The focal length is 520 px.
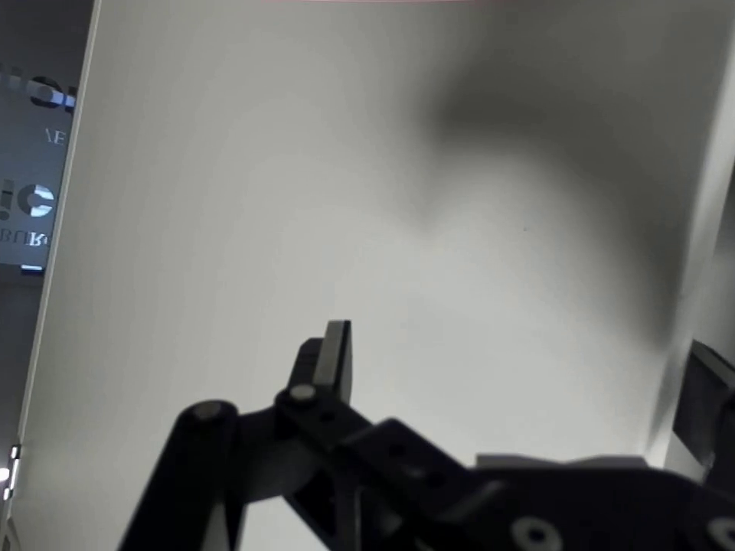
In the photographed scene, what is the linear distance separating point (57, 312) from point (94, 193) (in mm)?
145

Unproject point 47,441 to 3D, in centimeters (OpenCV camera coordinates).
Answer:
(-34.4, 17.9, 57.9)

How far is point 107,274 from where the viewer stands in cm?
49.8

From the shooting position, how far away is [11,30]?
50.71 inches

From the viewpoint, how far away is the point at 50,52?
1.350 m

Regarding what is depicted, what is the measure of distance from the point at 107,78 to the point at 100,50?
0.047 m

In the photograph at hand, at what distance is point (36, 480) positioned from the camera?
1.934 feet

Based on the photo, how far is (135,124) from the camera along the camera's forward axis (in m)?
0.482

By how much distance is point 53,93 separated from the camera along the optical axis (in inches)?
53.93

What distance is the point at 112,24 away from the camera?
548mm

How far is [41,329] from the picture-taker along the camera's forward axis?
24.11 inches

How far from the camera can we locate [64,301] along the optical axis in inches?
22.56

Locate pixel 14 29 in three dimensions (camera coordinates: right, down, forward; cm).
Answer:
(-84.4, -59.0, 129.0)

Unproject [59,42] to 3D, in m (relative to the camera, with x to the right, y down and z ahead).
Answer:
(-0.779, -0.591, 1.360)

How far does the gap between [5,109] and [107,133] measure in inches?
40.44

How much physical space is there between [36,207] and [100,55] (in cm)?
100.6
